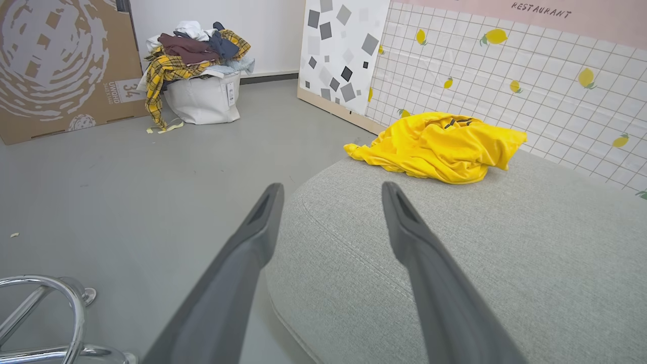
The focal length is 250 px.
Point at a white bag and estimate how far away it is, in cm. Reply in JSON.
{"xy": [202, 95], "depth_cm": 108.5}
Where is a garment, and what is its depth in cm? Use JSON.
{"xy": [440, 146], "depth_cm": 35.8}
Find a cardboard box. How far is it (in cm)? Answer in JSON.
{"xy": [61, 66], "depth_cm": 87.6}
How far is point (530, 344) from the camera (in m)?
0.205
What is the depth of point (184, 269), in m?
0.590
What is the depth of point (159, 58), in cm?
95.8
